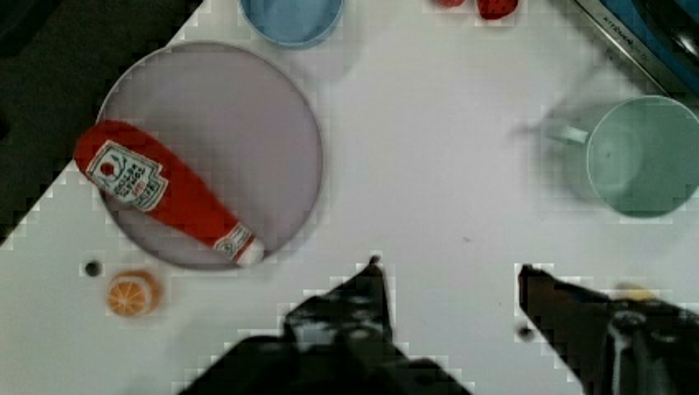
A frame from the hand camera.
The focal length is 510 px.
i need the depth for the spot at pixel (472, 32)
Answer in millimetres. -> Looking through the camera, the spot at pixel (472, 32) is about 565 mm away.
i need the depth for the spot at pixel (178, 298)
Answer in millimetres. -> Looking through the camera, the spot at pixel (178, 298) is about 556 mm away.
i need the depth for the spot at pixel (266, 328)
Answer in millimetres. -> Looking through the camera, the spot at pixel (266, 328) is about 555 mm away.
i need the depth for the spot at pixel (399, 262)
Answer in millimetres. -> Looking through the camera, the spot at pixel (399, 262) is about 558 mm away.
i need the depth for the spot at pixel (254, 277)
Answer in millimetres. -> Looking through the camera, the spot at pixel (254, 277) is about 557 mm away.
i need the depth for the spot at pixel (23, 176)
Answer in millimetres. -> Looking through the camera, the spot at pixel (23, 176) is about 1302 mm away.
